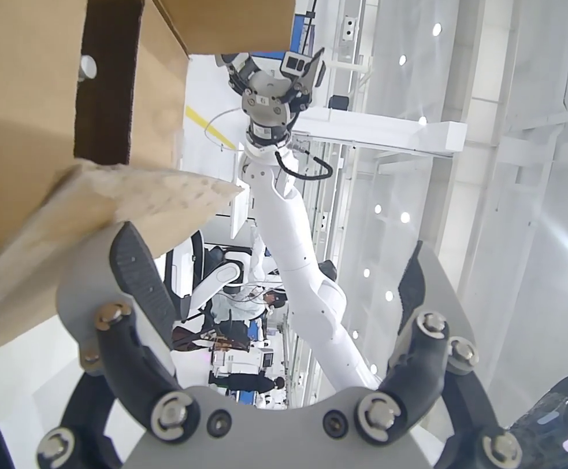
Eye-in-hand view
[request] How far is it from pixel column 362, row 73 over to pixel column 169, row 460?
A) 1.79 m
B) 7.42 m
C) 0.88 m
D) 3.64 m
[reply] B) 7.42 m
[request] How far is it from pixel column 370, row 232 over to pixel column 396, row 140?
A) 4.78 m
B) 0.60 m
C) 1.20 m
D) 2.39 m
[reply] D) 2.39 m
[request] How far is it from pixel column 201, row 111 over to pixel column 519, row 226?
A) 5.52 m
B) 2.99 m
[reply] A) 5.52 m
[request] How far does the camera sit from pixel column 396, row 140?
A) 6.32 m
B) 3.44 m
[reply] A) 6.32 m
